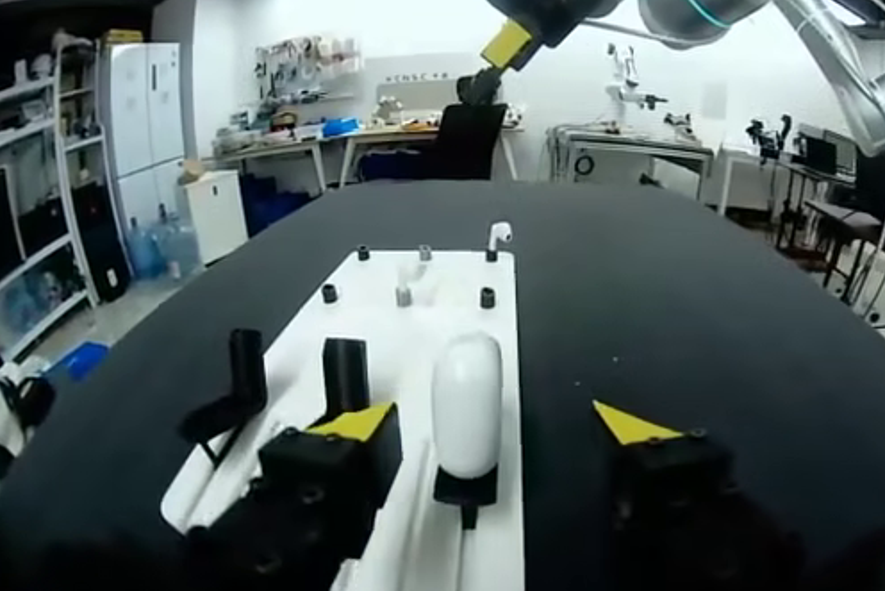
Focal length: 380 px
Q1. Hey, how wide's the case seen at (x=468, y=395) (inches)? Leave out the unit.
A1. 0.9

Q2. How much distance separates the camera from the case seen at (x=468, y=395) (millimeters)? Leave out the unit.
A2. 112

